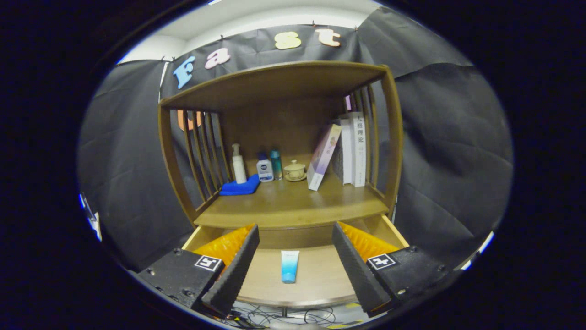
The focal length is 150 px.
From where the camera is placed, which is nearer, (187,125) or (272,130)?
(187,125)

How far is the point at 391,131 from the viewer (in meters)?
0.270

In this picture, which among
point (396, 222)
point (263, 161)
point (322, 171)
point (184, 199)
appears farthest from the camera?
point (396, 222)

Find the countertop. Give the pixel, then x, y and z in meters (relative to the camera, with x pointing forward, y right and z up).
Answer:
(293, 206), at (0.398, -0.011, -0.126)

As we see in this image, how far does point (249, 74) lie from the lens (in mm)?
238

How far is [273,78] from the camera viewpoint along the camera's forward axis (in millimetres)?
291

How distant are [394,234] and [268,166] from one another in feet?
1.681

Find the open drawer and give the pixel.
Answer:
[320,284]

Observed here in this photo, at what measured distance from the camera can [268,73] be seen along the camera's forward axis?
0.252 metres

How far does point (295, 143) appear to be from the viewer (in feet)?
2.017

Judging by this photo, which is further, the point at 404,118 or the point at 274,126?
the point at 404,118

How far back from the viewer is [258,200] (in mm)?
448

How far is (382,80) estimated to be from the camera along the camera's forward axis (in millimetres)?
245

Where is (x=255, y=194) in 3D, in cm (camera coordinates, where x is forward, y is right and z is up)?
(49.9, -14.6, -11.2)

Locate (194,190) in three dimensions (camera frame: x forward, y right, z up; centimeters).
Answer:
(99.7, -86.0, -22.6)

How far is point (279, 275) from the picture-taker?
0.825ft

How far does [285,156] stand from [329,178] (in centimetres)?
21.4

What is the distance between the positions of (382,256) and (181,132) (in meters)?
1.294

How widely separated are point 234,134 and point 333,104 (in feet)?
1.510
